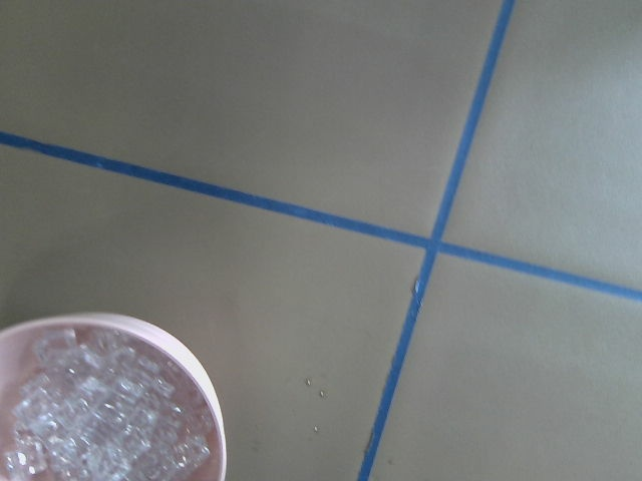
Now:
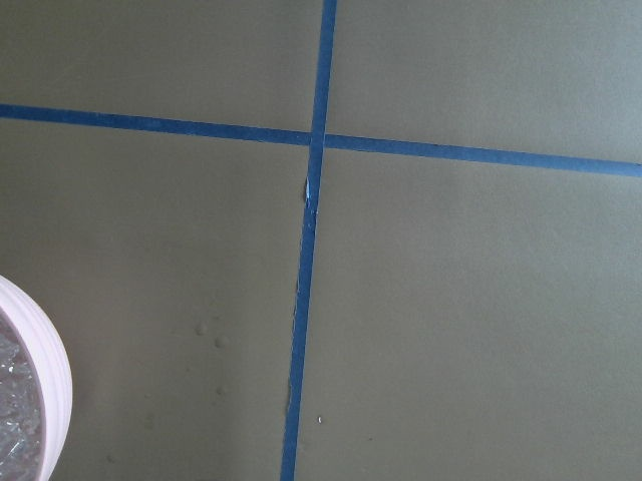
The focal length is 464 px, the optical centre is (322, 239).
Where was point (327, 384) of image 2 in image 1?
[402, 436]
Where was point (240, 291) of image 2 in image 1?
[347, 356]
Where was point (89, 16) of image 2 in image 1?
[259, 107]
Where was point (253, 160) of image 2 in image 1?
[377, 254]
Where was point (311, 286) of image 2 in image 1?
[404, 360]
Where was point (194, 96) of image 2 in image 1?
[338, 193]
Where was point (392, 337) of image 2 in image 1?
[460, 408]
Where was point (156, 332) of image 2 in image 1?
[275, 378]
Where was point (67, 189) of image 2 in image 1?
[219, 255]
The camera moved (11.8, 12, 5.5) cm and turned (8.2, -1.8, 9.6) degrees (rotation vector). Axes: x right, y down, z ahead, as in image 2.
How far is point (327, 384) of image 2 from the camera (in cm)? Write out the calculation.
In image 1: (402, 436)
Lens distortion: small
Without the rotation = (402, 436) rotated by (-8.2, 1.8, -9.6) degrees = (464, 502)
Parallax in x = 464 - 327 = 137 px
Pixels from centre = 464 - 322 = 142 px
Depth = (focal length * move right - pixels from centre * move ahead) / parallax = (464 * 11.8 - 142 * 5.5) / 137 = (5475.2 - 781) / 137 = 4694.2 / 137 = 34.3 cm
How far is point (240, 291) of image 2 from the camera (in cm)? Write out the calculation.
In image 1: (347, 356)
Lens distortion: small
Without the rotation = (347, 356) rotated by (-8.2, 1.8, -9.6) degrees = (389, 422)
Parallax in x = 389 - 240 = 149 px
Pixels from centre = 389 - 322 = 67 px
Depth = (focal length * move right - pixels from centre * move ahead) / parallax = (464 * 11.8 - 67 * 5.5) / 149 = (5475.2 - 368.5) / 149 = 5106.7 / 149 = 34.3 cm
